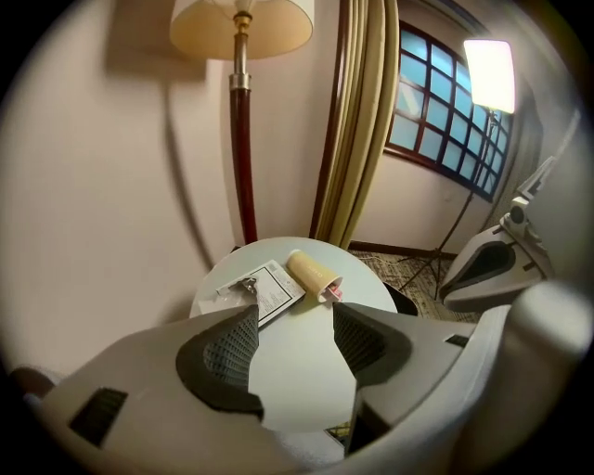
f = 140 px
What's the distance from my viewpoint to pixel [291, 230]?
92.2 cm

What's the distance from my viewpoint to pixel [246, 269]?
34.3 cm

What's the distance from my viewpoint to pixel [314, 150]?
62.4 cm

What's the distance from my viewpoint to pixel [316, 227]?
91.0 cm

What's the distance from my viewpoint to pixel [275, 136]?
59.7 cm

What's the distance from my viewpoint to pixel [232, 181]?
74.7 cm

